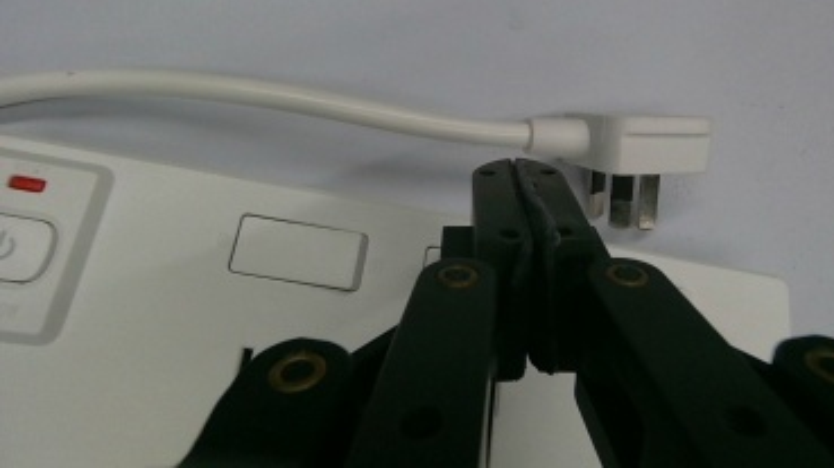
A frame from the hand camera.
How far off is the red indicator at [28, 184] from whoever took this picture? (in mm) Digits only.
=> 105
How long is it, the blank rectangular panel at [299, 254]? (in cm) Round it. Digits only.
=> 3
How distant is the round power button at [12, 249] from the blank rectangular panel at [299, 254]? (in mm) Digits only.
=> 56
